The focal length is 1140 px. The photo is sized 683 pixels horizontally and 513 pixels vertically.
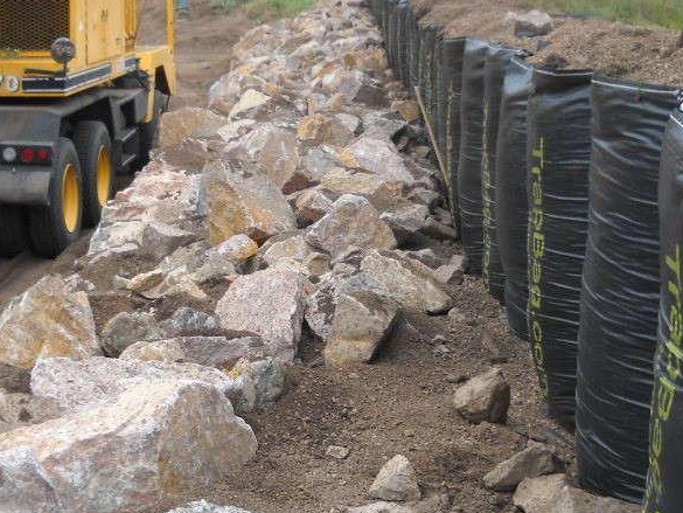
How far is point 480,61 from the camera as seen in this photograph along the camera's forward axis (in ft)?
20.4

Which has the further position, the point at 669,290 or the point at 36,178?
the point at 36,178

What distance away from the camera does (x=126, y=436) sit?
384 centimetres

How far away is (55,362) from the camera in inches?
185

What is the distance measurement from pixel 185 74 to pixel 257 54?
74.2 inches

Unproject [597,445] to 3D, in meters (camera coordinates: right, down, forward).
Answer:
(0.83, 0.62, 3.73)

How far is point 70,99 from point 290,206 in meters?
2.45

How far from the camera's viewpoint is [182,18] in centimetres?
2673

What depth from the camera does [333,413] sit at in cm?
490

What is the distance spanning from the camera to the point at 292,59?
16.0 m

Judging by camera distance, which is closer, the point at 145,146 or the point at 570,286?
the point at 570,286

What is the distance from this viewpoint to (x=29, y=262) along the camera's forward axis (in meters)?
8.98

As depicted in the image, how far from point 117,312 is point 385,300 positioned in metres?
1.55

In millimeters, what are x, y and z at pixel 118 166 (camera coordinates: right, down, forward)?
(-2107, -849, 10749)

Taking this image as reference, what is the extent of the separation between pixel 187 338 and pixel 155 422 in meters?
1.45

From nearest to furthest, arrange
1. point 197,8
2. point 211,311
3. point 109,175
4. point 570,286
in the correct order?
1. point 570,286
2. point 211,311
3. point 109,175
4. point 197,8

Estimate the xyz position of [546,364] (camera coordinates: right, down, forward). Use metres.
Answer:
(0.82, 0.43, 4.58)

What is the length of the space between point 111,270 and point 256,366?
281 centimetres

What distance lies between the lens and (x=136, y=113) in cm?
1125

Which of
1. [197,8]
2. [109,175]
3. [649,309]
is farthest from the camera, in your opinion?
[197,8]

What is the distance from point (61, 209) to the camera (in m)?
8.84

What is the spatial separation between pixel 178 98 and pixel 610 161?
1374 cm

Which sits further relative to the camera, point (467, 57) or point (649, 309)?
point (467, 57)
